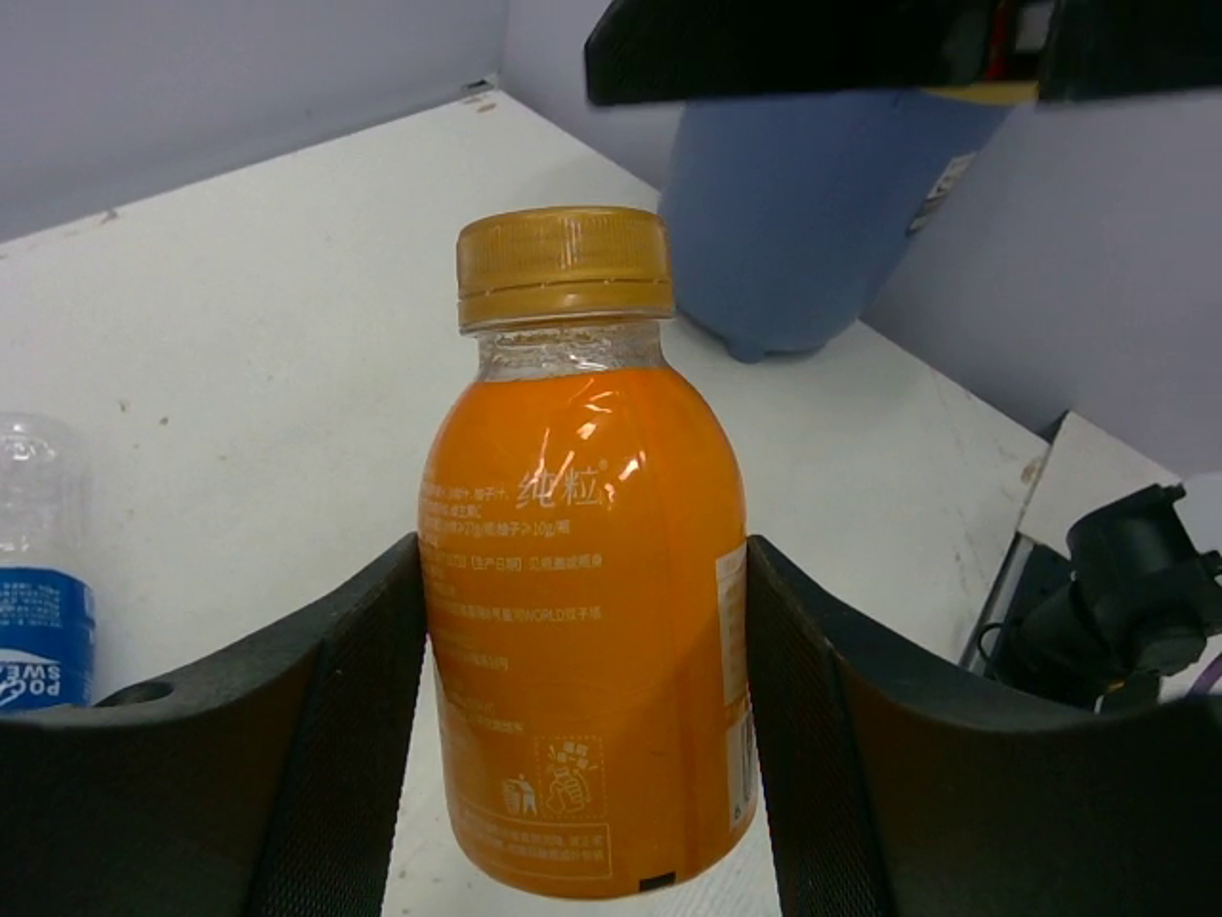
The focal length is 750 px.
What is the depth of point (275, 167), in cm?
65.5
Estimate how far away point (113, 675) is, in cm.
36.9
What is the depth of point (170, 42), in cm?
56.8
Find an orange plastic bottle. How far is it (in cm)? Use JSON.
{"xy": [583, 612], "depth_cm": 11.4}
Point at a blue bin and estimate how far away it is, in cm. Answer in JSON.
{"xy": [802, 230], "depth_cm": 54.3}
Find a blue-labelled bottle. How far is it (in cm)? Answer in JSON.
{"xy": [39, 602], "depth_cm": 33.0}
